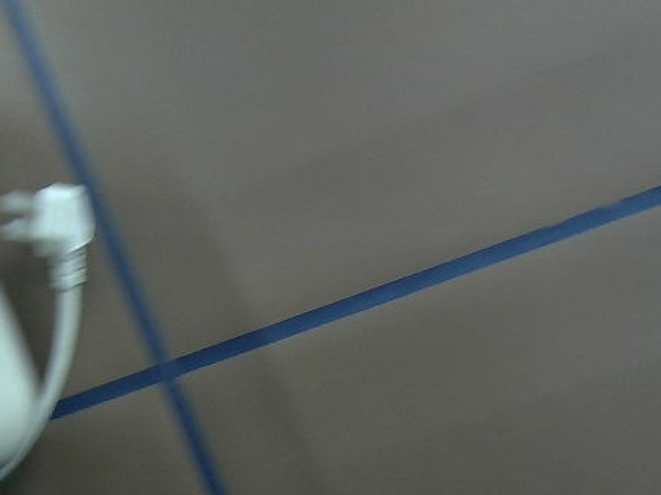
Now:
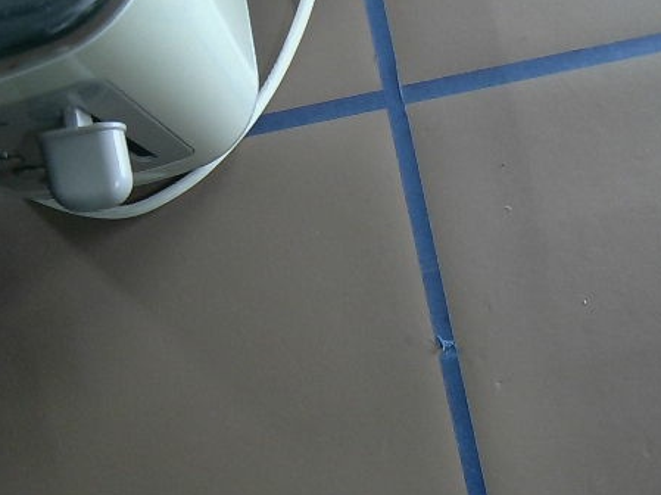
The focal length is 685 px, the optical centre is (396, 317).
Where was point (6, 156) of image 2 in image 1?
out of view
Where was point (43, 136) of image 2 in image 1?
out of view
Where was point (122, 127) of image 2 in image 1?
out of view
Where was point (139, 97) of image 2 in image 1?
out of view
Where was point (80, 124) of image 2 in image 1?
out of view
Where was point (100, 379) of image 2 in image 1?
out of view
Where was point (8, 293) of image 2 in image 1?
out of view
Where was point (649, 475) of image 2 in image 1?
out of view
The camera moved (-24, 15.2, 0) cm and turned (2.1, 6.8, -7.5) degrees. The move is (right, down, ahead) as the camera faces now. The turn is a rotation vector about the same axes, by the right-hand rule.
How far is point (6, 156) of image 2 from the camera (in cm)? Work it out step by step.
Same point in image 1: out of view, so can't triangulate
Estimated depth: about 24.7 cm
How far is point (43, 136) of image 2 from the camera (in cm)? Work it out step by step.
Same point in image 1: out of view, so can't triangulate
Estimated depth: about 22.2 cm
